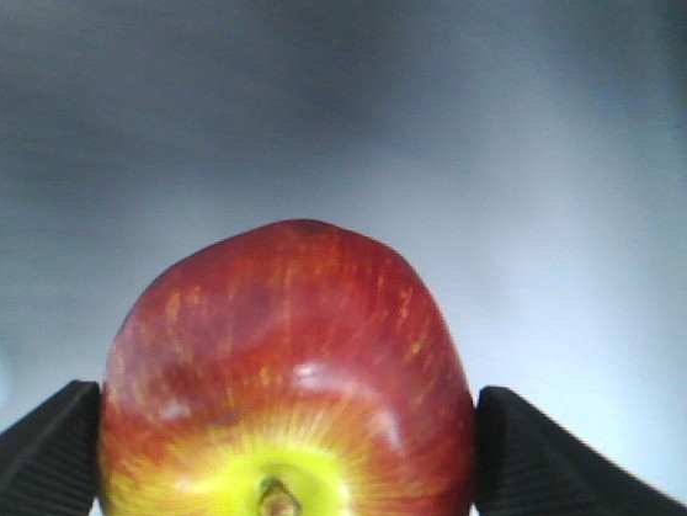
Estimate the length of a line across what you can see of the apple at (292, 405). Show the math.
Actual span ≈ 6.7 cm
Endpoints: (102, 405), (472, 405)
Apparent span = 472 - 102 = 370 px
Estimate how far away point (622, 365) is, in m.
0.27
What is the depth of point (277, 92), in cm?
23.6
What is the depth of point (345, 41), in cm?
23.2
